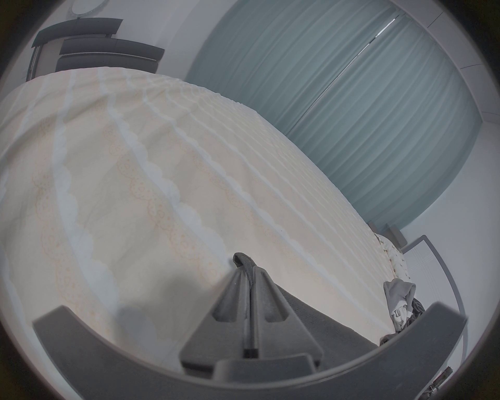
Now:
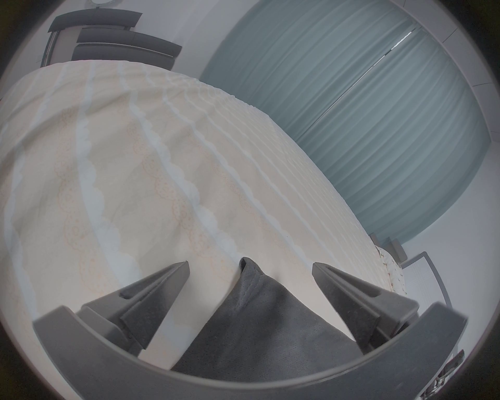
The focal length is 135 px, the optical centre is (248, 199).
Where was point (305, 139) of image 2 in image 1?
[296, 131]
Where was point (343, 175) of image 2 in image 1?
[336, 164]
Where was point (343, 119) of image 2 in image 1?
[331, 109]
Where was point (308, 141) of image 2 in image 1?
[299, 133]
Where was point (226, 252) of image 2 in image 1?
[211, 253]
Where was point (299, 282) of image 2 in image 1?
[298, 279]
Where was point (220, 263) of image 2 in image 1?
[204, 266]
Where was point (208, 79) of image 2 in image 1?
[194, 79]
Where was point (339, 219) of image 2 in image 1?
[336, 209]
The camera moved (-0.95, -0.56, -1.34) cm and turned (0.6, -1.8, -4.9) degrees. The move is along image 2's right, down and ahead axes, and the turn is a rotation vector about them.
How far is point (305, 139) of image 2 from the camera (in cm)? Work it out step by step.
Match in image 1: (296, 131)
Lens distortion: too large to triangulate
Depth ~ 119.8 cm
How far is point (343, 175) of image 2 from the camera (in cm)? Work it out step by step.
Match in image 1: (336, 164)
Lens distortion: too large to triangulate
Depth ~ 114.1 cm
